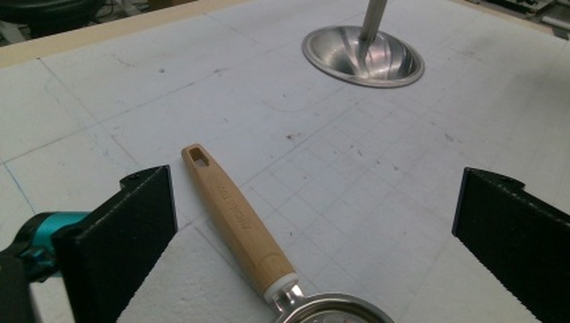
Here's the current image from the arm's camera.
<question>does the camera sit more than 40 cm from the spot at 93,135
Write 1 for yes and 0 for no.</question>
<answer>0</answer>
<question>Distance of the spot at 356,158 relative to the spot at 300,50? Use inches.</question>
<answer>Approx. 7.0 in</answer>
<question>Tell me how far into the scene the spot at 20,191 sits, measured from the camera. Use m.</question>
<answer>Approx. 0.185 m</answer>
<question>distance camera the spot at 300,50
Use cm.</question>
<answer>Approx. 34.9 cm</answer>
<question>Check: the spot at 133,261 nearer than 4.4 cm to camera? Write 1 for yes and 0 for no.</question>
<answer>0</answer>
